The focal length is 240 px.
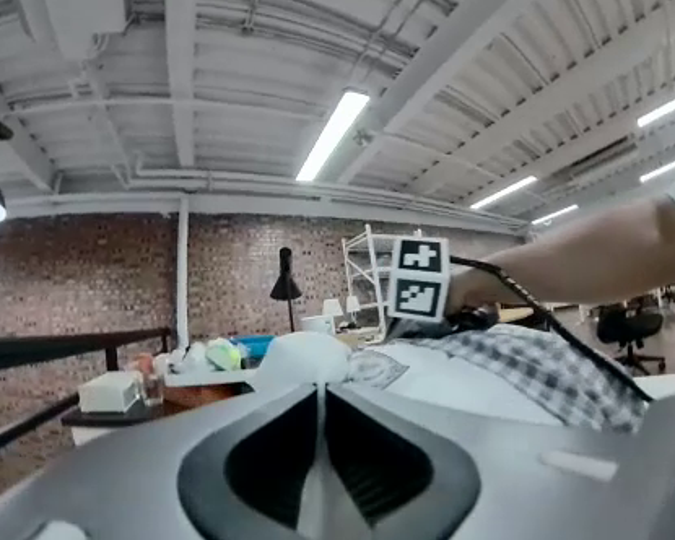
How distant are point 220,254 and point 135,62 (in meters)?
2.132

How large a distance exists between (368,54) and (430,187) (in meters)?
2.385

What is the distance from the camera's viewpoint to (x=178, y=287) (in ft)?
7.705

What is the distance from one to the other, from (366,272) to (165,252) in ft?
8.089

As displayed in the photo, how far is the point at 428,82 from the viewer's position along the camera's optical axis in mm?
1649

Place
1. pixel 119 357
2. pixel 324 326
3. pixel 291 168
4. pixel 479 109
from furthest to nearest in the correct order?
pixel 291 168 → pixel 479 109 → pixel 119 357 → pixel 324 326

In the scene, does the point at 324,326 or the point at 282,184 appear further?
the point at 282,184

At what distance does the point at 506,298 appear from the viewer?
0.261m

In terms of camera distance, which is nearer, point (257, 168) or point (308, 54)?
point (308, 54)

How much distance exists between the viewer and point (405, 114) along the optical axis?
201.4 cm

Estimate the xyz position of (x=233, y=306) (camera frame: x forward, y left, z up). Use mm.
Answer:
(2691, 1202, -433)

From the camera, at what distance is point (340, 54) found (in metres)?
1.632

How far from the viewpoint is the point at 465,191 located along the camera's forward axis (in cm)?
445.8

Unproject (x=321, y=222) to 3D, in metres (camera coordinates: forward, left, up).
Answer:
(3.477, 0.227, 0.690)

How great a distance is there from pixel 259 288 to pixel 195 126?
1965 mm

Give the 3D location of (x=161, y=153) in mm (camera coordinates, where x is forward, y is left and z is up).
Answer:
(2262, 2002, 1349)

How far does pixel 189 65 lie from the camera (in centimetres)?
131.5

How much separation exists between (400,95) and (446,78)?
43.5 cm

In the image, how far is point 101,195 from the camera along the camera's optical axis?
206.6 cm

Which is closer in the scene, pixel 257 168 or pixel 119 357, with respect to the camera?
pixel 119 357

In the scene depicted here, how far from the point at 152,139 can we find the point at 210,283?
1.763 m

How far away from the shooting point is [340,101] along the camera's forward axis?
4.921 ft

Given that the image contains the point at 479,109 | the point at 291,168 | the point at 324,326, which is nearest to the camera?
the point at 324,326
